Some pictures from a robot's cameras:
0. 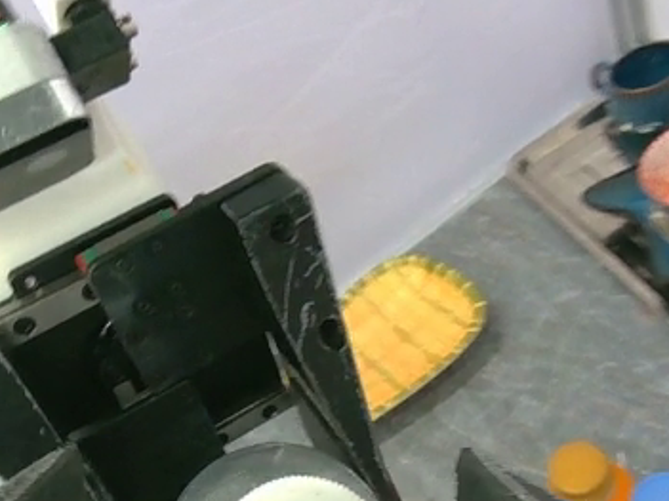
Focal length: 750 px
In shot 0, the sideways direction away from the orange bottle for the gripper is left.
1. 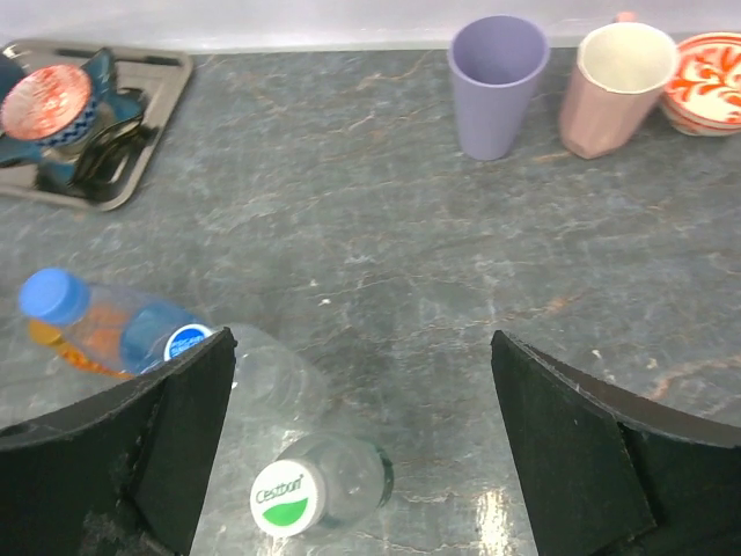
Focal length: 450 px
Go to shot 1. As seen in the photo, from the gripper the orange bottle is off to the left.
